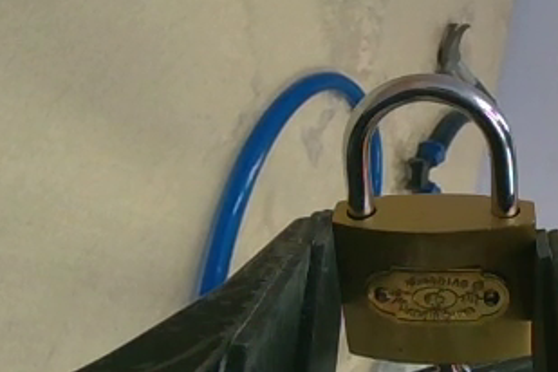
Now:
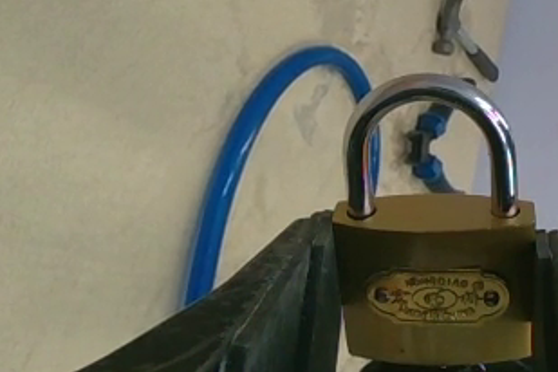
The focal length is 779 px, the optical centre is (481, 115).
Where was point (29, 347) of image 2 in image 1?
[52, 345]
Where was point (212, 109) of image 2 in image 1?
[226, 127]
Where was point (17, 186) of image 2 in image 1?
[48, 191]
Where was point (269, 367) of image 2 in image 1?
on the gripper
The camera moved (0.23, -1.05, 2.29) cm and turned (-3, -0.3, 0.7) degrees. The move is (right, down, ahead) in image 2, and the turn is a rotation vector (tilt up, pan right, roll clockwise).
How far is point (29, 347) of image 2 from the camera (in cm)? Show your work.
Same point in image 1: (52, 345)
Lens distortion: too large to triangulate
Estimated depth ≈ 30.6 cm
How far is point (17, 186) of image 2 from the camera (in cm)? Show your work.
Same point in image 1: (48, 191)
Lens distortion: too large to triangulate
Estimated depth ≈ 29.1 cm
